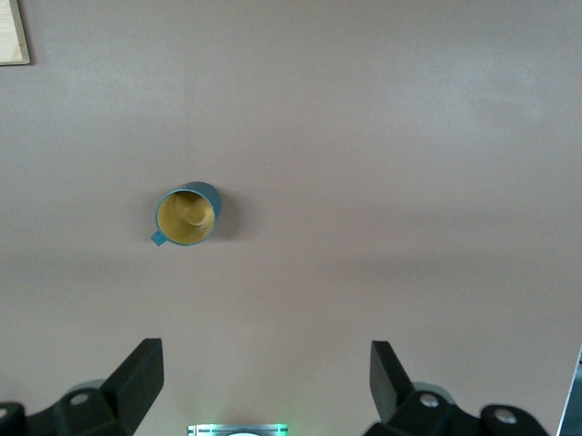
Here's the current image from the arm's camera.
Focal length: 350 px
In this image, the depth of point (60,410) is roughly 100 millimeters.
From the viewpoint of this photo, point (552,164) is 585 millimeters away.
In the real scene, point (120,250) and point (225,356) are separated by 269 millimeters, point to point.
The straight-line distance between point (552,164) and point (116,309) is 790 millimeters.
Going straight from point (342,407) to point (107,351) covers 461 millimeters.
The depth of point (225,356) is 656 millimeters.
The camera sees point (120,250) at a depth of 597 millimeters.
